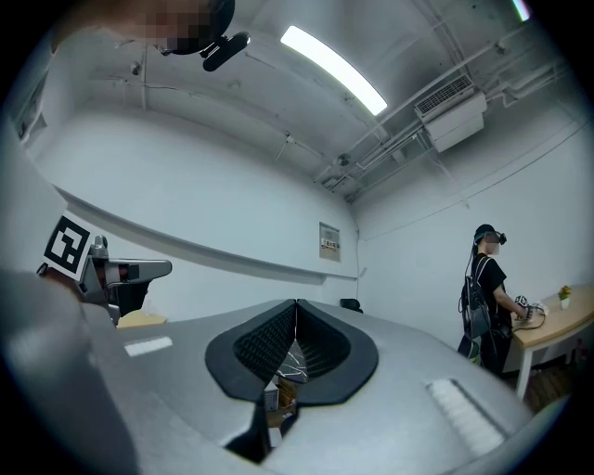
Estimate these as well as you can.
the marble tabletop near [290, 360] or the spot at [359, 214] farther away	the spot at [359, 214]
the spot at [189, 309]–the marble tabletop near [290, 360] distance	96 cm
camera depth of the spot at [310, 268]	166 cm
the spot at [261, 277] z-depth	145 cm
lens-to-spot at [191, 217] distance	112 cm
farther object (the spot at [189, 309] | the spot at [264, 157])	the spot at [264, 157]
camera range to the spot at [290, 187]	193 cm
